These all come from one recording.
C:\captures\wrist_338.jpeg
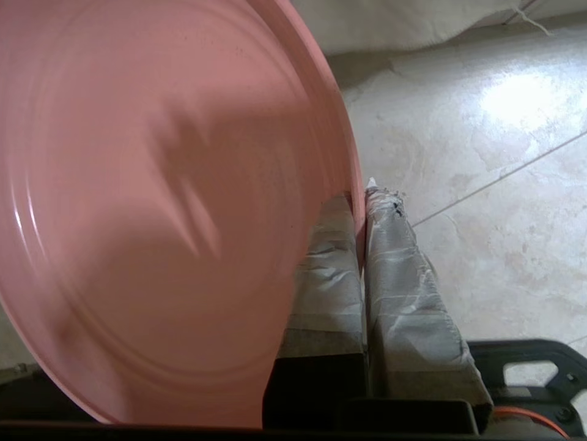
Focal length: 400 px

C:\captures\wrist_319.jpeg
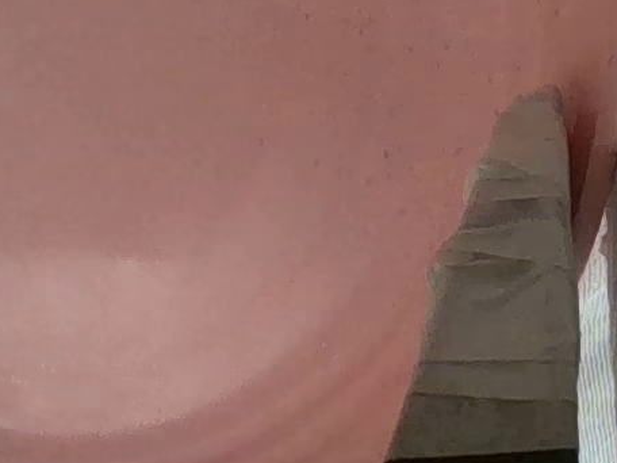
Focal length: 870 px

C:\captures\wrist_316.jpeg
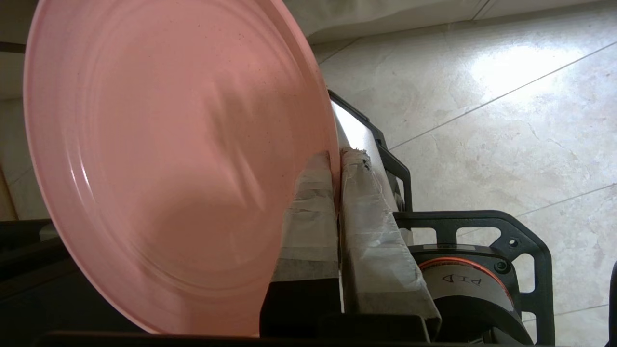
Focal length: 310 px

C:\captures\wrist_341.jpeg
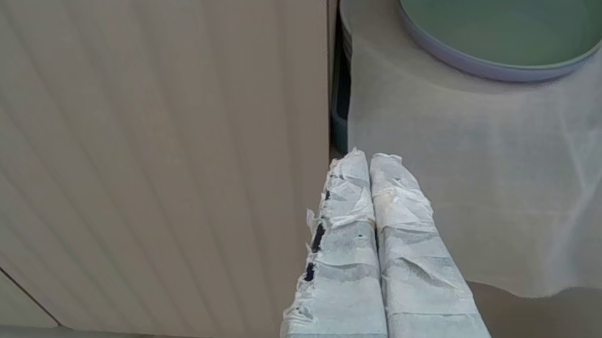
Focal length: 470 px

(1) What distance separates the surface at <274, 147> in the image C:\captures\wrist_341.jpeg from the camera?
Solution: around 36.9 cm
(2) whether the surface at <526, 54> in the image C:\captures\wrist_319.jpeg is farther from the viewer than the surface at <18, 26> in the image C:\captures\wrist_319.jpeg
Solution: no
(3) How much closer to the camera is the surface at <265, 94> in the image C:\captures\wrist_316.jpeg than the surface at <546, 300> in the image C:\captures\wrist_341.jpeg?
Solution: 40.1 cm
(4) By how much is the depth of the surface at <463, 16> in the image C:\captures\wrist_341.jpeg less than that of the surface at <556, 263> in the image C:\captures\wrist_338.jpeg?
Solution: 17.9 cm
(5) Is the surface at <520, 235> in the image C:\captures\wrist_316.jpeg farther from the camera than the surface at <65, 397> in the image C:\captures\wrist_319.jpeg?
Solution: yes
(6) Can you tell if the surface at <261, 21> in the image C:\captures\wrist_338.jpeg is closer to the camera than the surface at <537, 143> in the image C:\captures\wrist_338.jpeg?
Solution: yes
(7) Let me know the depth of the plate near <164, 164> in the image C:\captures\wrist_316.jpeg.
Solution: around 19.1 cm
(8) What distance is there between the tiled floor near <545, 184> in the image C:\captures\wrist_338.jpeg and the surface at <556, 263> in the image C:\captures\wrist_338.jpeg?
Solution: around 13.9 cm
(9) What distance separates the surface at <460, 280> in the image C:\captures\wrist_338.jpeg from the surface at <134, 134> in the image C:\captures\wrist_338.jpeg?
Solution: around 63.6 cm
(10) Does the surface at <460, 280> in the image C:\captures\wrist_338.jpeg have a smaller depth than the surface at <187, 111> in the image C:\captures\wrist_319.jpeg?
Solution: no
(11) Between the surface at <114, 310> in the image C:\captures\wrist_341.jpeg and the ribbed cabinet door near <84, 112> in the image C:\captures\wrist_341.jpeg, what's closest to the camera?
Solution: the ribbed cabinet door near <84, 112> in the image C:\captures\wrist_341.jpeg
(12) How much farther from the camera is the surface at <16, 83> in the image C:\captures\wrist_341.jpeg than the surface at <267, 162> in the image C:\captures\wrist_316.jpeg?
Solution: 17.6 cm
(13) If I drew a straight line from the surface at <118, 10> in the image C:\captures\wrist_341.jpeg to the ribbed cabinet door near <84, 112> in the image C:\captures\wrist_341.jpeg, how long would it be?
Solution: around 9.9 cm
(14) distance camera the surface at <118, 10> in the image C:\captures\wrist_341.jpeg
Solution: around 29.3 cm
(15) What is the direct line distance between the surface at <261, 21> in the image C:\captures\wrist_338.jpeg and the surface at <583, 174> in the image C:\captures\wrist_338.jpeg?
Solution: around 65.0 cm
